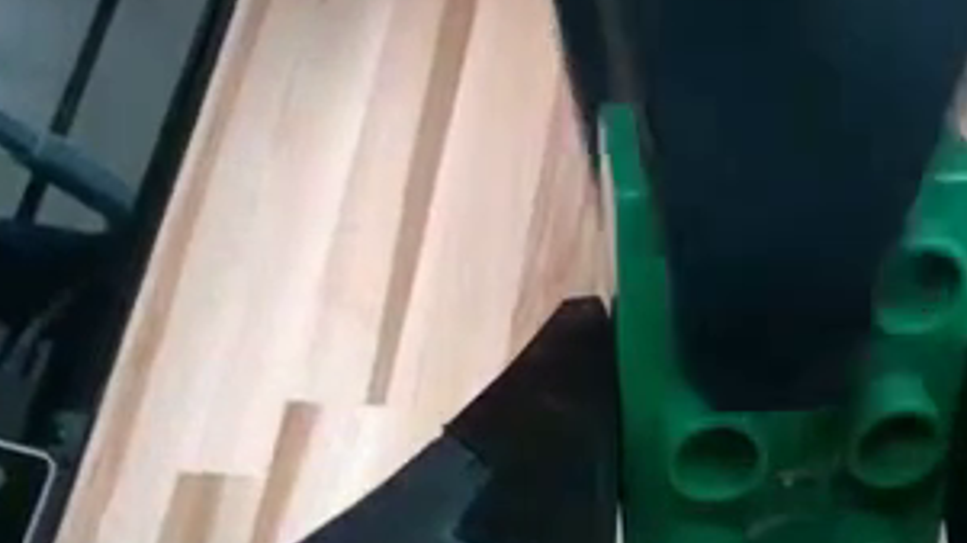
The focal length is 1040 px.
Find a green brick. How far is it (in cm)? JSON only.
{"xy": [801, 454], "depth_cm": 8.8}
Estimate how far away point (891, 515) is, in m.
0.09
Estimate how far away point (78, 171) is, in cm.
113.2
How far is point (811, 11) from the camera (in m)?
0.07
